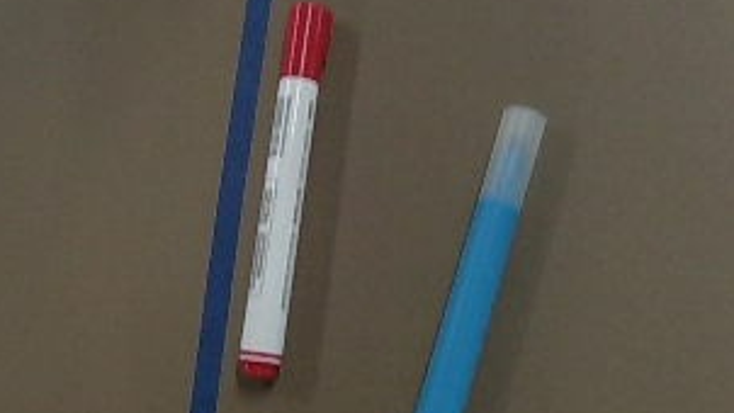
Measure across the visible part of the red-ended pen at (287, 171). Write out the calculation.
True size ≈ 14.0 cm
Endpoints: (255, 380), (313, 3)
Size in the image = √((313 - 255)² + (380 - 3)²) = 381 px
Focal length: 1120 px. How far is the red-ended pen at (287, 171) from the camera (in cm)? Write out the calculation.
Distance = focal length · true size / size in the image = 1120 · 14.0 / 381 = 41.2 cm
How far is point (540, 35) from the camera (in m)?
0.400
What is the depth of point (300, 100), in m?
0.408
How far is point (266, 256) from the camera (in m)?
0.402
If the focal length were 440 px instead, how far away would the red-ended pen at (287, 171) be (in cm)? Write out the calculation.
Distance = focal length · true size / size in the image = 440 · 14.0 / 381 = 16.2 cm
